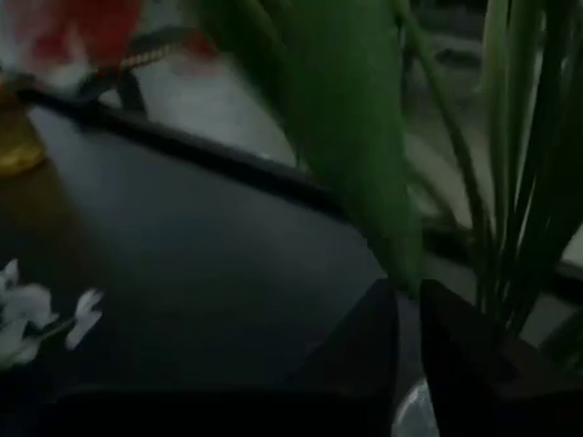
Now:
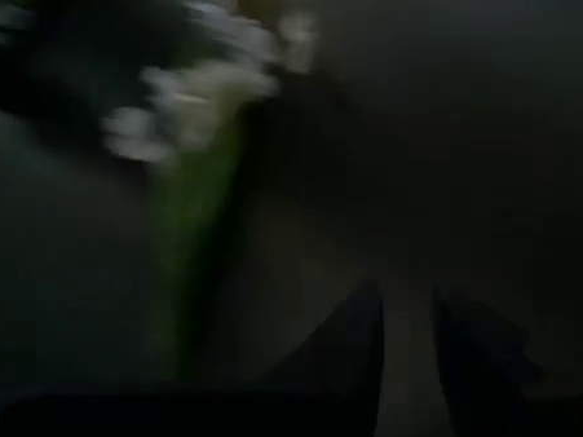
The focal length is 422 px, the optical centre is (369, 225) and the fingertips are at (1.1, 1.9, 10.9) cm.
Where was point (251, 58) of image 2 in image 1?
[17, 324]
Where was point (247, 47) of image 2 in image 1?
[17, 311]
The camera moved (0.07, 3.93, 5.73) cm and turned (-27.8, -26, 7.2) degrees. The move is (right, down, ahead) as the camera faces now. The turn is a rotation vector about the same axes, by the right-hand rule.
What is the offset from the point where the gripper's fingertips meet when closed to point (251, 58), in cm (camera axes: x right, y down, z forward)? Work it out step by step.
Same point in image 1: (17, 324)
Lens distortion: small
Without the rotation = (17, 324) rotated by (27.8, 26, -7.2) degrees = (268, 137)
Disparity in y = 137 - 58 = 79 px
Pixels from centre = 137 - 225 = -88 px
Depth = (focal length × move down - pixels from centre × move ahead) / disparity = (422 × 3.93 - (-88) × 5.73) / 79 = (1658.46 - (-504.24)) / 79 = 2162.7 / 79 = 27.4 cm
Right of the camera = (x - centre x) × depth / focal length = (251 - 369) × 27.4 / 422 = -7.7 cm
Down from the camera = (y - centre y) × depth / focal length = (58 - 225) × 27.4 / 422 = -10.8 cm
From the fingertips = (right, down, depth) - fingertips = (-7.7, -10.8, 27.4) - (1.1, 1.9, 10.9) = (-8.8, -12.7, 16.5) cm
Between the fingers? no
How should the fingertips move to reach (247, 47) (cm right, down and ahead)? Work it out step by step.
Same point in image 1: (17, 311)
Lens distortion: small
Without the rotation = (17, 311) rotated by (27.8, 26, -7.2) degrees = (264, 127)
Disparity in y = 127 - 47 = 80 px
Pixels from centre = 127 - 225 = -98 px
Depth = (focal length × move down - pixels from centre × move ahead) / disparity = (422 × 3.93 - (-98) × 5.73) / 80 = (1658.46 - (-561.54)) / 80 = 2220 / 80 = 27.8 cm
Right of the camera = (x - centre x) × depth / focal length = (247 - 369) × 27.8 / 422 = -8.0 cm
Down from the camera = (y - centre y) × depth / focal length = (47 - 225) × 27.8 / 422 = -11.7 cm
From the fingertips = (right, down, depth) - fingertips = (-8.0, -11.7, 27.8) - (1.1, 1.9, 10.9) = (-9.1, -13.6, 16.9) cm
Between the fingers? no
